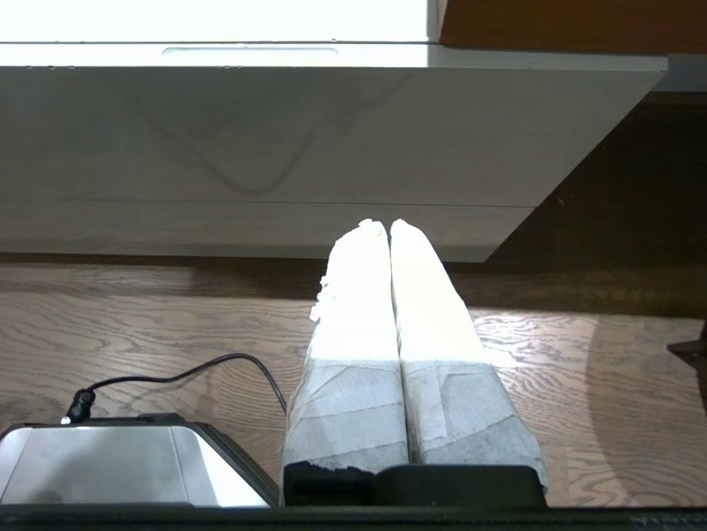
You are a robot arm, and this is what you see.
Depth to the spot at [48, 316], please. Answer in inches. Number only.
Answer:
34.8
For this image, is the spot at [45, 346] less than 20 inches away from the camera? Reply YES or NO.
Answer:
NO
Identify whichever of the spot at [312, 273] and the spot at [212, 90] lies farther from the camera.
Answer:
spot at [312, 273]
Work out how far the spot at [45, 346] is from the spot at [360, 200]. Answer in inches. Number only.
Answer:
27.5
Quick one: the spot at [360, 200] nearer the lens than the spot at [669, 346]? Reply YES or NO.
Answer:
YES
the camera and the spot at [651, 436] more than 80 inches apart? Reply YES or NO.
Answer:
NO
